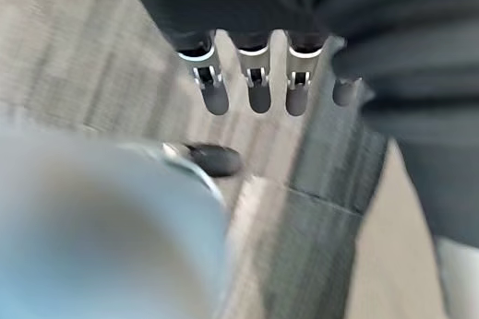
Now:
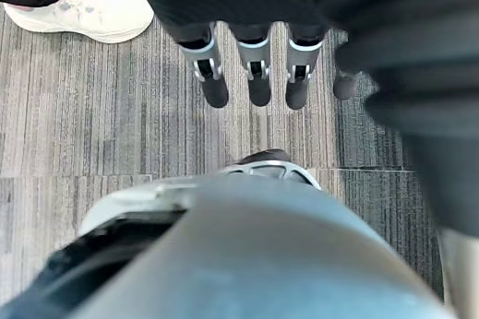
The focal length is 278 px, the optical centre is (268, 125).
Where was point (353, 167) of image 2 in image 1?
[302, 190]
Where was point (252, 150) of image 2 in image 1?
[209, 140]
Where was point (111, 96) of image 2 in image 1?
[79, 33]
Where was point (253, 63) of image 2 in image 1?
moved
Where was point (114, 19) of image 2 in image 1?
out of view
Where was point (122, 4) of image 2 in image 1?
out of view
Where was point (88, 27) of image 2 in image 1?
out of view
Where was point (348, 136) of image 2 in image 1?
[307, 159]
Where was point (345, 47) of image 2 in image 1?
on the gripper
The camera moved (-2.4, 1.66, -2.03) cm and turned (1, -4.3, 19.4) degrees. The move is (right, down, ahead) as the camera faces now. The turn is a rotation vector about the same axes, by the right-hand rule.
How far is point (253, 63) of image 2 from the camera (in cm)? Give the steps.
Match in image 1: it moved, so can't triangulate
Estimated depth ~ 16.0 cm
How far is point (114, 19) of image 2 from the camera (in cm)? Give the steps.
Match in image 1: out of view, so can't triangulate
Estimated depth ~ 52.4 cm
